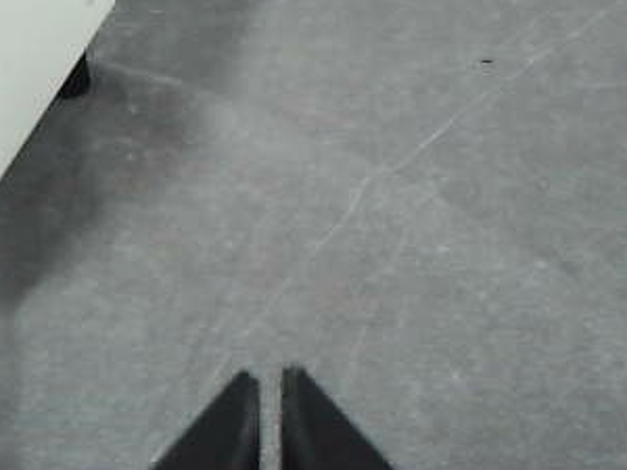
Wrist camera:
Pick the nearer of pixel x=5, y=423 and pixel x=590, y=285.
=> Pixel x=5, y=423
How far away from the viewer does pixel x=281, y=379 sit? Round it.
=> 28 cm
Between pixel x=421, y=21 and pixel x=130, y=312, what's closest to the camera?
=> Pixel x=130, y=312
